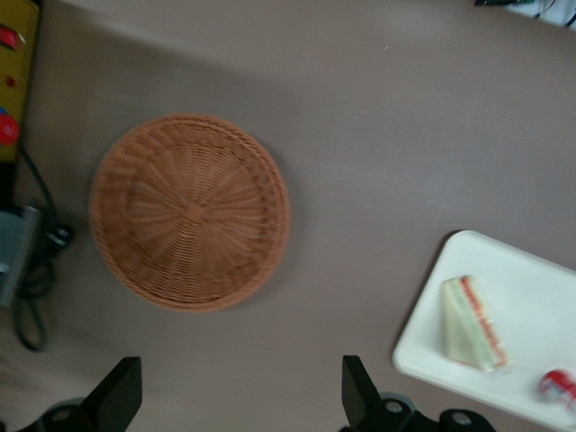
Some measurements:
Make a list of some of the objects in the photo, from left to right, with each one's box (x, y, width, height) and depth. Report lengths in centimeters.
brown wicker basket: [90, 114, 200, 197], 55.0 cm
white tray: [393, 230, 183, 201], 58.8 cm

